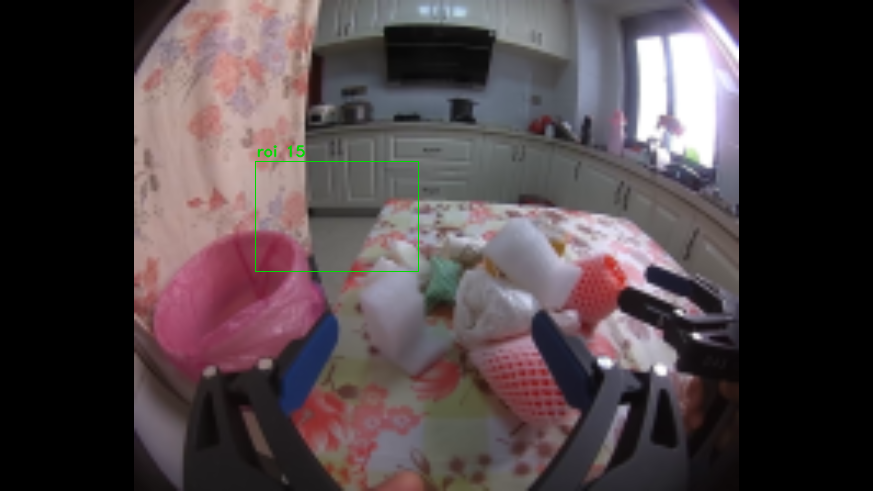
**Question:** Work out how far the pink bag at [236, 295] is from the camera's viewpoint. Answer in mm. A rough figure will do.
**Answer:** 289 millimeters

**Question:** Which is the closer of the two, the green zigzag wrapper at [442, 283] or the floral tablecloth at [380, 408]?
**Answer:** The floral tablecloth

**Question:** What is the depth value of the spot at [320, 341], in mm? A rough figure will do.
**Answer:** 89 millimeters

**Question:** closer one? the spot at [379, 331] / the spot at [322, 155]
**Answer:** The spot at [379, 331]

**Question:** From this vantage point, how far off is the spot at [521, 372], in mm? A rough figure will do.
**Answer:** 162 millimeters

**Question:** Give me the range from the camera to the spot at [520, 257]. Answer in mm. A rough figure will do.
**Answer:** 212 millimeters

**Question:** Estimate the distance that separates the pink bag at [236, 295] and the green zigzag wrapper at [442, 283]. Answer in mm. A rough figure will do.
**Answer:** 356 millimeters

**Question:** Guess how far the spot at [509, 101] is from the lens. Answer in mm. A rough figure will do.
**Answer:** 1854 millimeters

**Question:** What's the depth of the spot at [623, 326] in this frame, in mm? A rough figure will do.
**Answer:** 239 millimeters

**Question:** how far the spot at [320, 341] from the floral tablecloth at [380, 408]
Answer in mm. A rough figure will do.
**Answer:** 132 millimeters

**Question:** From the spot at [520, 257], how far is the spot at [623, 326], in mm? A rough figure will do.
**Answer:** 216 millimeters

